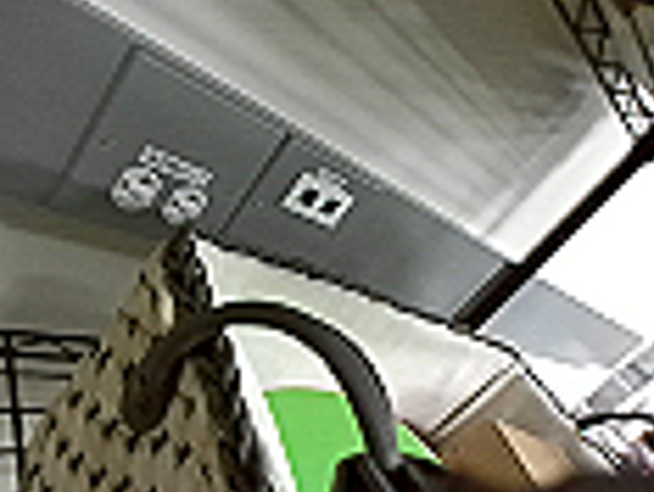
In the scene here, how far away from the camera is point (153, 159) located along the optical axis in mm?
333

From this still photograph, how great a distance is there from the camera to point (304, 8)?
14.73 inches

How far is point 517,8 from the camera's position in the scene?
485 mm

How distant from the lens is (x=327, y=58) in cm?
41.0

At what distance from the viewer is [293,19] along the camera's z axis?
0.375 metres

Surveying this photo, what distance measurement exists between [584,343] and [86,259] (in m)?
1.058

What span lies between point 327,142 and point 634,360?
1632 millimetres

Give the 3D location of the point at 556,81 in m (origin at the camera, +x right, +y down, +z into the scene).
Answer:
(0.251, -0.181, 0.580)

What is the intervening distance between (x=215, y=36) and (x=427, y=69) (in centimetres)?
21.1

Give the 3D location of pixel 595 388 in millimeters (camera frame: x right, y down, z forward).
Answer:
(850, 456, 1659)

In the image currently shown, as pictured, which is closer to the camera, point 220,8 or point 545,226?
point 220,8

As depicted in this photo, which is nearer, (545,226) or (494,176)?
(494,176)

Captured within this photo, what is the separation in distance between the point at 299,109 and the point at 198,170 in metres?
0.114

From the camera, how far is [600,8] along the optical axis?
45.3cm

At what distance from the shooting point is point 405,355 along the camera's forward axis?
1.346 ft

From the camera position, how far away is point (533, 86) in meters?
0.565

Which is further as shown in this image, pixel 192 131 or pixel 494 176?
pixel 494 176

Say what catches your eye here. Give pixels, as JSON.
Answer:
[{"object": "dark handle", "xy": [338, 355]}]
